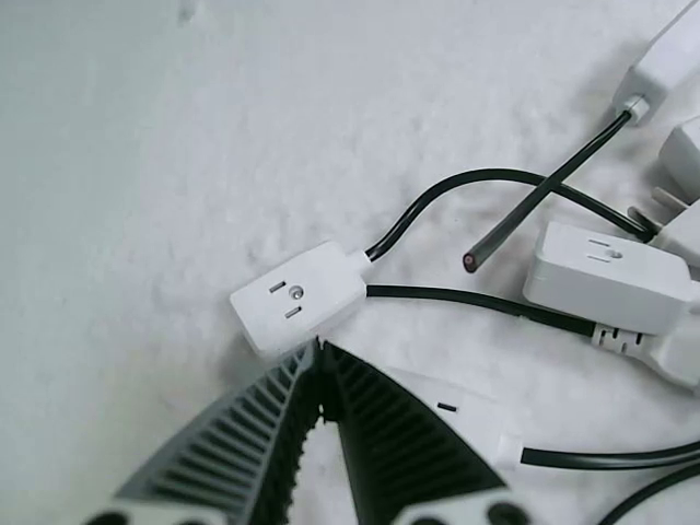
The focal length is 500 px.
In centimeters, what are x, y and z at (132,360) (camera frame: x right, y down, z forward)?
(-8.3, 4.2, 20.1)

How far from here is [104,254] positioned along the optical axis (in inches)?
8.71

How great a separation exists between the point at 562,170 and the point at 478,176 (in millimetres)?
28

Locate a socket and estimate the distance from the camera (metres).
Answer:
(298,298), 0.170 metres

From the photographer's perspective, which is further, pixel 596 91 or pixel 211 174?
pixel 211 174

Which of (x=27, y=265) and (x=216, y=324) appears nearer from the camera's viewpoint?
(x=216, y=324)

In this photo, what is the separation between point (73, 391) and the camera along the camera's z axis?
0.203m

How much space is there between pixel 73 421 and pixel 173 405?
44 mm

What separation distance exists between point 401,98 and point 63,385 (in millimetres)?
184

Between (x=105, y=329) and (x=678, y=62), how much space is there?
9.54 inches

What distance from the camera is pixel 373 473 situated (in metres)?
0.089

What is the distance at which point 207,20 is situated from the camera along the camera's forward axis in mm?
251

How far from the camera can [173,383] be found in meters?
0.194

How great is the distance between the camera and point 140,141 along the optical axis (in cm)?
23.7

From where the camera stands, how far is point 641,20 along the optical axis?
0.197 meters

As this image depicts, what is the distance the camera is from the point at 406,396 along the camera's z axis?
0.346 ft

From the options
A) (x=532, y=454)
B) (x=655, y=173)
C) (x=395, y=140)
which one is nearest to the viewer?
(x=532, y=454)

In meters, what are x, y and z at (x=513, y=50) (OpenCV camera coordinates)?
(0.072, -0.085, 0.206)
